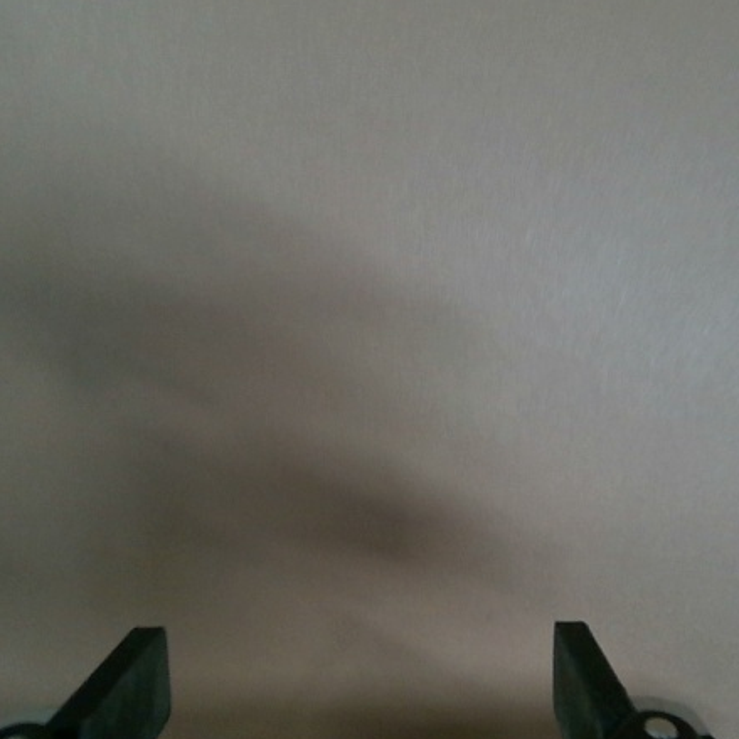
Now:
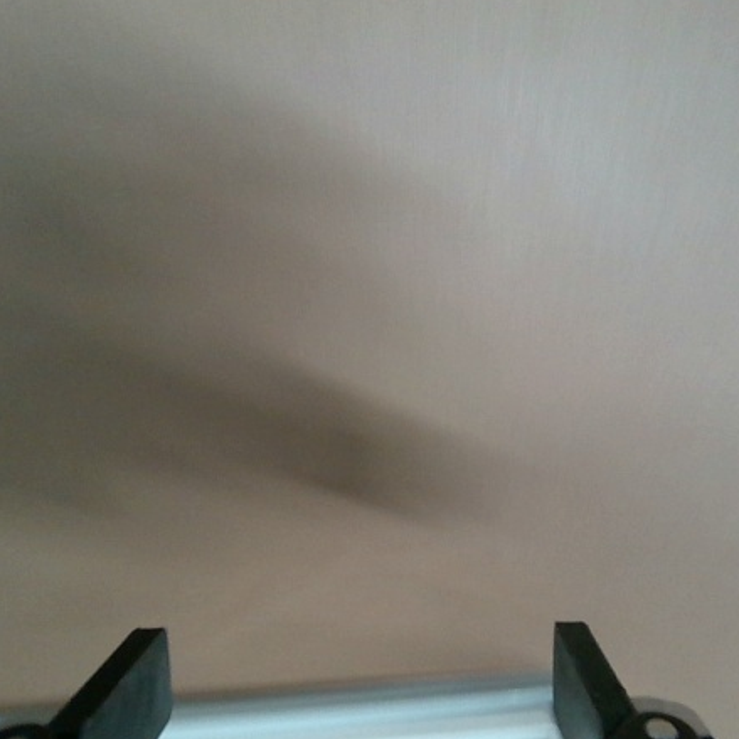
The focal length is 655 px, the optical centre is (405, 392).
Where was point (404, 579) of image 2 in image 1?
out of view
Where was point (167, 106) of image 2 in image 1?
[435, 601]
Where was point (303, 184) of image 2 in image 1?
[537, 658]
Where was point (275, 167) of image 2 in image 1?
[515, 645]
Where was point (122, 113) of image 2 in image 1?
[398, 605]
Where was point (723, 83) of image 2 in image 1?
out of view
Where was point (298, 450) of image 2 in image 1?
out of view
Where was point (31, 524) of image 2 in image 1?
out of view
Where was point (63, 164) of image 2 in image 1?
[344, 639]
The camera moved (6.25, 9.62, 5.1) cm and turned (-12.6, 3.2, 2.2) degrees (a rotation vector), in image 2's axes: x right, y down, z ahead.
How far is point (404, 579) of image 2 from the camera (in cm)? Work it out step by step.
Same point in image 1: out of view, so can't triangulate
Depth ~ 24.0 cm
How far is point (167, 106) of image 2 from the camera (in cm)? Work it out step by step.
Same point in image 1: (435, 601)
Lens distortion: small
Corrected for the turn = (435, 601) rotated by (12.6, -3.2, -2.2) degrees = (403, 450)
Parallax in y = 450 - 106 = 344 px
Pixels from centre = 450 - 392 = 58 px
Depth = (focal length * move down - pixels from centre * move ahead) / parallax = (655 * 9.62 - 58 * 5.1) / 344 = (6301.1 - 295.8) / 344 = 6005.3 / 344 = 17.5 cm
